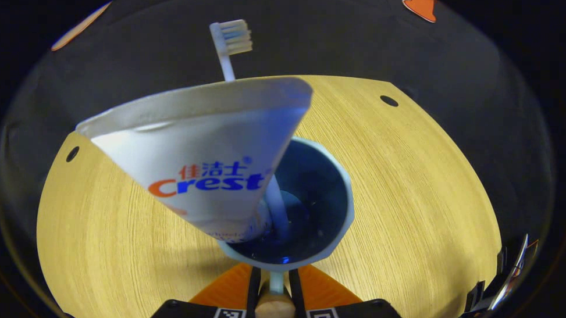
So how far away from us is pixel <153, 82> in this picture (inches)? Round it. Leave out the unit.
13
So how far away from us is pixel <308, 50> in this picture (inches)? Round it. Leave out the unit.
15
So how far away from us is pixel <133, 240> in this picture (inches)? Round it. Leave out the unit.
7
So how far away from us is pixel <377, 211> in this picture (inches)? Round it. Leave out the unit.
9
